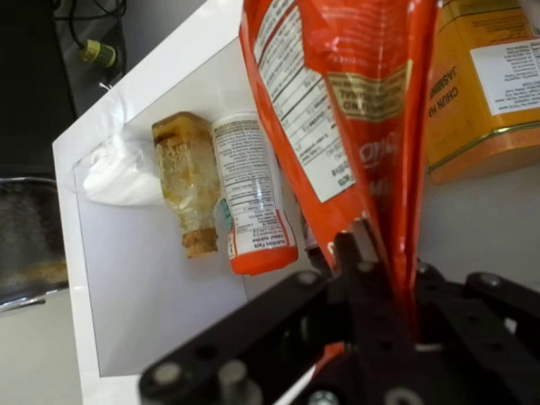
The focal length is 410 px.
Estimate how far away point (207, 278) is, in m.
0.485
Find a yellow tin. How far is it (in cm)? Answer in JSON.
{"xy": [497, 102], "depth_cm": 25.2}
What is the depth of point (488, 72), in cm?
25.6
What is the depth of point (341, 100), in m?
0.155
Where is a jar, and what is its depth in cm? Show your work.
Pixel: (254, 192)
Opposite edges: (235, 113), (267, 272)
Apparent size = sqrt((267 - 235)^2 + (272 - 113)^2) = 162 px
Actual size: about 14.4 cm
Distance = focal length * actual size / apparent size = 410 * 14.4 / 162 = 36.4 cm
